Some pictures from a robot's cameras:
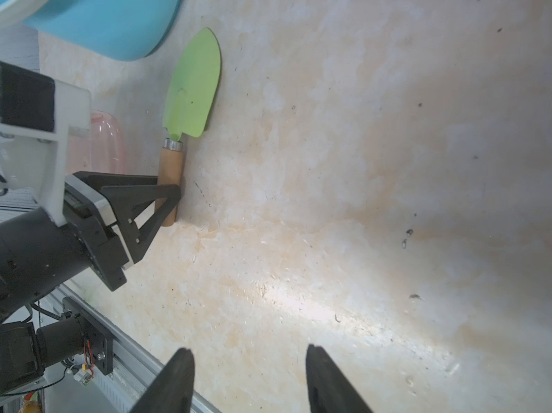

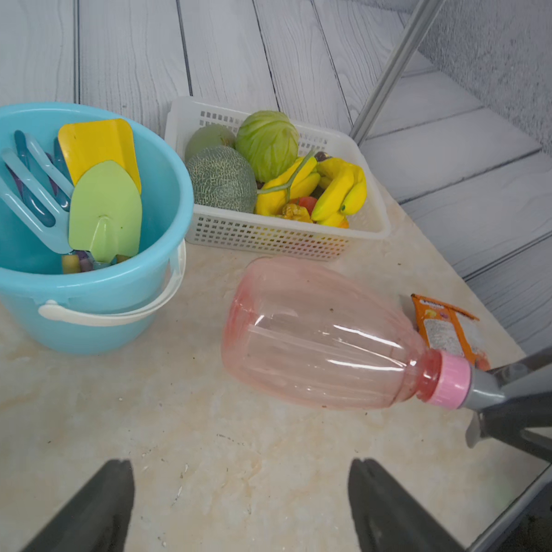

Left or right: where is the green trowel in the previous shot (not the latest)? Left.
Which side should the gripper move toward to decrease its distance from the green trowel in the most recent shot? Left.
